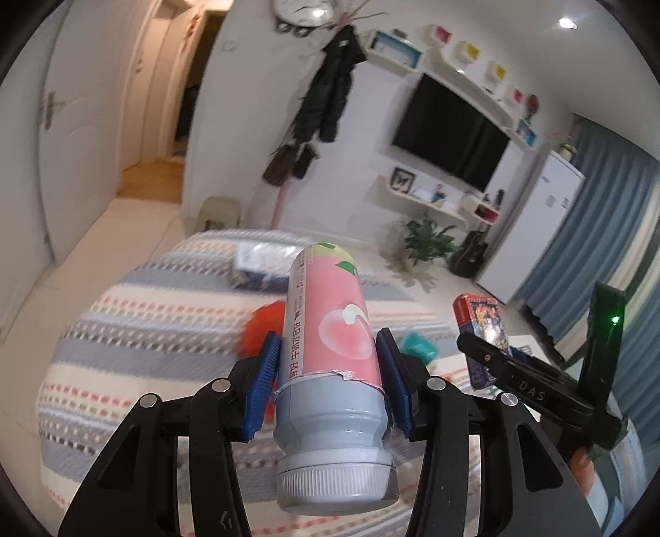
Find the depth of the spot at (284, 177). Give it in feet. 4.3
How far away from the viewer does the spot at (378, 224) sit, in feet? 6.6
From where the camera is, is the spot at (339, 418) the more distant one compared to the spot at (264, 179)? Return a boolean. False
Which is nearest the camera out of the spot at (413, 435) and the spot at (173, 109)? spot at (413, 435)
